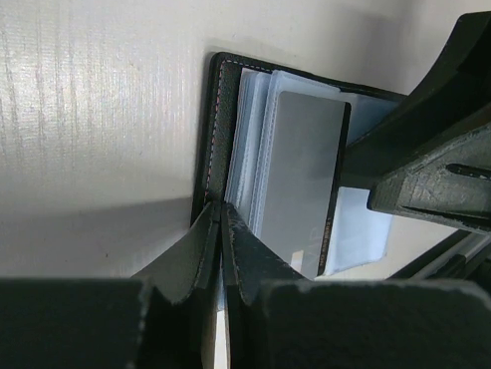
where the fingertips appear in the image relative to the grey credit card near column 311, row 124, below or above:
below
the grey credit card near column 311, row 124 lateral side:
right
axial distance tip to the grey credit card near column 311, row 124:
3 cm
